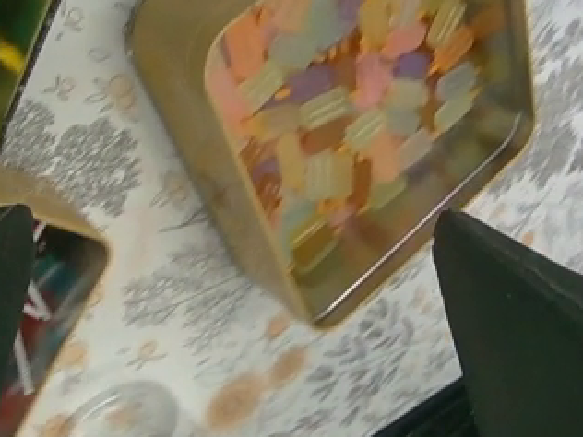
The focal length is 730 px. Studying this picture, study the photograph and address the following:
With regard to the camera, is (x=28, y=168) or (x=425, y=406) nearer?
(x=28, y=168)

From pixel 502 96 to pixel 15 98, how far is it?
0.971 ft

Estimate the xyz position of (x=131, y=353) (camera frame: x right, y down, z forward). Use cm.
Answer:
(-8.1, 6.7, 37.1)

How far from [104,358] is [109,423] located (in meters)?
0.044

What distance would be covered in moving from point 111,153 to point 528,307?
0.236 meters

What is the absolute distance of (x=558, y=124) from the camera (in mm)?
556

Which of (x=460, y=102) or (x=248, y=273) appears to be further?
(x=460, y=102)

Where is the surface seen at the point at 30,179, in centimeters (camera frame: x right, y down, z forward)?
(-10.3, -1.5, 27.8)

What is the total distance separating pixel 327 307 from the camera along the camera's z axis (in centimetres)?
37.4

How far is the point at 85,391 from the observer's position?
1.188ft

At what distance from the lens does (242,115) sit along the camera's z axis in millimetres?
332

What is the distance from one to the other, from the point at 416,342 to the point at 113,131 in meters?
0.325

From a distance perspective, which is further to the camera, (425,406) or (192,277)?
(425,406)

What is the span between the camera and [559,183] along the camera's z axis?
0.598m

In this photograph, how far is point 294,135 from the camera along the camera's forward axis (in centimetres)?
35.9

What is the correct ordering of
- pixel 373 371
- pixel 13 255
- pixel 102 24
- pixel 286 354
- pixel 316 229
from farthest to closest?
pixel 373 371
pixel 286 354
pixel 316 229
pixel 102 24
pixel 13 255

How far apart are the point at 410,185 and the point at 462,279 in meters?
0.294

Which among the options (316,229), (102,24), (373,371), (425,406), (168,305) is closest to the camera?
(102,24)

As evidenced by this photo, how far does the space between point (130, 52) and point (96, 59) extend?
0.015 metres

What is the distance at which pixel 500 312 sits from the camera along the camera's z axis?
0.385 ft

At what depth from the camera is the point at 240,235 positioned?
1.132ft

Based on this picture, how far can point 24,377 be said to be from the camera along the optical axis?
28.0cm

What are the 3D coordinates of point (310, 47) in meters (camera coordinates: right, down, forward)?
(0.009, -0.082, 0.342)
